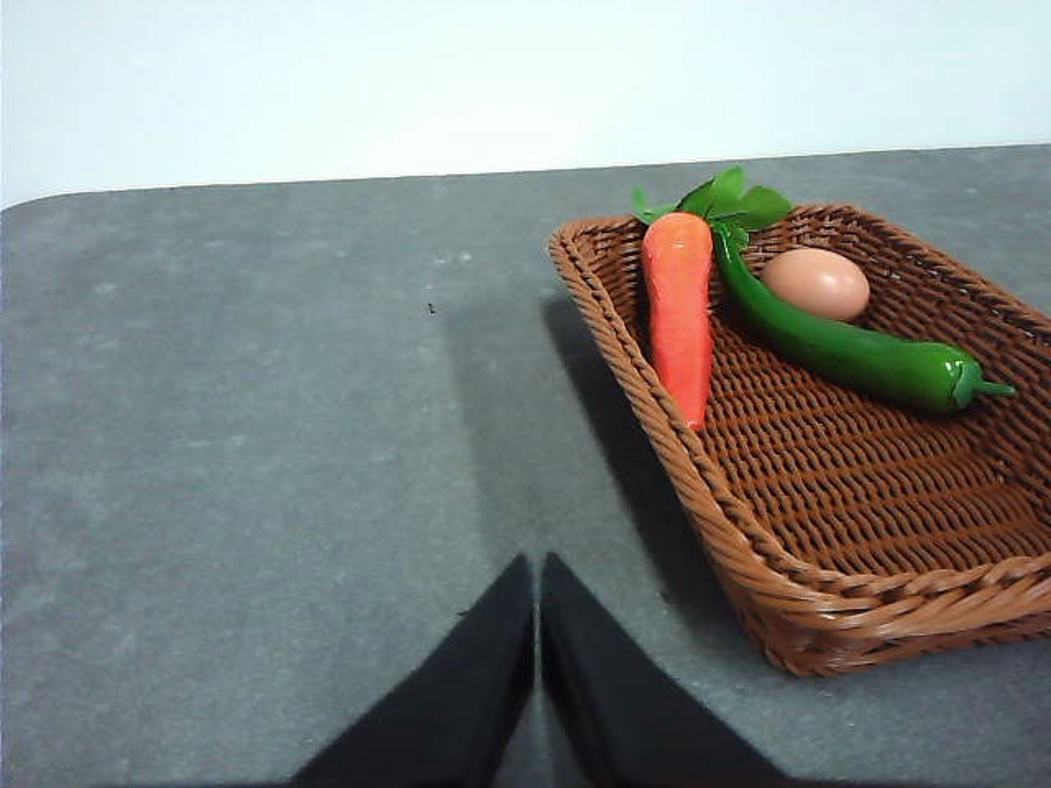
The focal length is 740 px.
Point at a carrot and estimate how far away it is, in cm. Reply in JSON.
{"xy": [682, 314], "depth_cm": 36.2}
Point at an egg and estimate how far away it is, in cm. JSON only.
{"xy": [816, 284], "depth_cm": 40.2}
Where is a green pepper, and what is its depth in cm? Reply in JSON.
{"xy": [854, 352], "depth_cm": 35.8}
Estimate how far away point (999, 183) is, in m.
0.695
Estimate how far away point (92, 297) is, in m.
0.491
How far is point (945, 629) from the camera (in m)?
0.191
